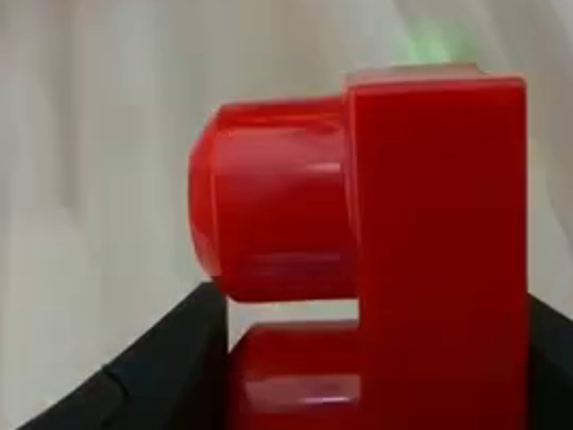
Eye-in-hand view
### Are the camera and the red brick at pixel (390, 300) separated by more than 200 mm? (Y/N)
N.

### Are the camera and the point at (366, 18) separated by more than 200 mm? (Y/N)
Y.

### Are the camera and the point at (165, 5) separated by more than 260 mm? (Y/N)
Y.

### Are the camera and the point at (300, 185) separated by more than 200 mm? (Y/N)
N.

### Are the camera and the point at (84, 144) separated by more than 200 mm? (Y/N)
Y.

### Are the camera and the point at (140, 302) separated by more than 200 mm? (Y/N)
Y.

